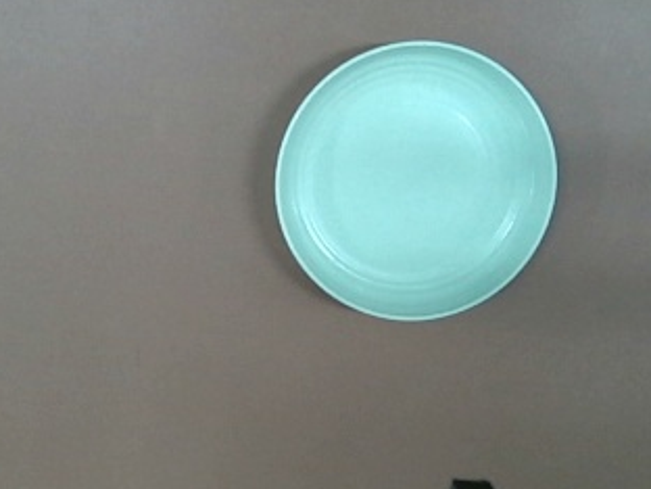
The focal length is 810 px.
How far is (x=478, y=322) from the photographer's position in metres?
0.63

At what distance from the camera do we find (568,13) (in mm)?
584

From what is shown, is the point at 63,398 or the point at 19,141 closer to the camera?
the point at 19,141

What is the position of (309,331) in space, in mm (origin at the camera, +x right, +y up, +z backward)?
(-13, -66, -623)

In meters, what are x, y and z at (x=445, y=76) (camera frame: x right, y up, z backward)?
(0.084, 0.119, -0.577)

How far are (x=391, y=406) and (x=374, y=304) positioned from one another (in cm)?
9.5

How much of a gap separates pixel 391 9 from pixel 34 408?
1.324 feet

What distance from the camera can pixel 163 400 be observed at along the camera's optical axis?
625mm

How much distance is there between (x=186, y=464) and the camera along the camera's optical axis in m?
0.64

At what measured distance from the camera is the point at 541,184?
59.0cm

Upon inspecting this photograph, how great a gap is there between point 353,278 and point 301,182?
0.269ft

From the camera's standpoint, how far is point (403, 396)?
642mm

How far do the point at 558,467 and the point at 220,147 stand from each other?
371mm

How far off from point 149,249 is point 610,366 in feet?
1.21

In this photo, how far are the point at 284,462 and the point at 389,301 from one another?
0.520ft

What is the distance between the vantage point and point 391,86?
1.900 ft

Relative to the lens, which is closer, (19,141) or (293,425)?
(19,141)

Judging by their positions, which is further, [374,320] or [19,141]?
[374,320]

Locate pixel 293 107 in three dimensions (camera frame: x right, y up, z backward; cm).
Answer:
(-2.4, 9.9, -58.1)

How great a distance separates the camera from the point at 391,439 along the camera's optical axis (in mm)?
650

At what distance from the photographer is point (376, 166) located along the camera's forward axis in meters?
0.59
